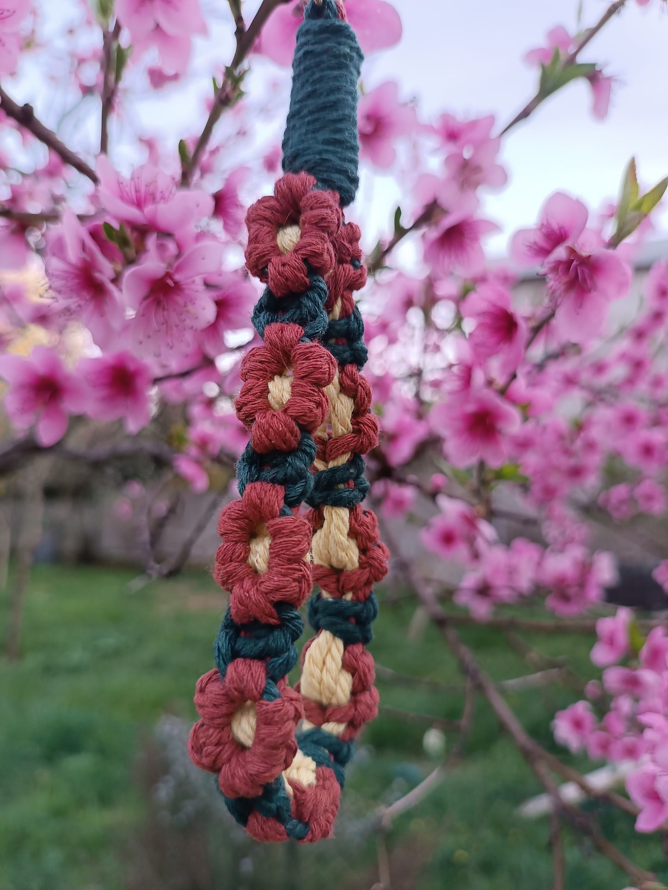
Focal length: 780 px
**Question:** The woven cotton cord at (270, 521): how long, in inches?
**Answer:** 4.9

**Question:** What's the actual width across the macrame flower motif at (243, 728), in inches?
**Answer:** 1.0

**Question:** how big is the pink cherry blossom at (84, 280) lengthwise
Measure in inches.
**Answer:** 1.5

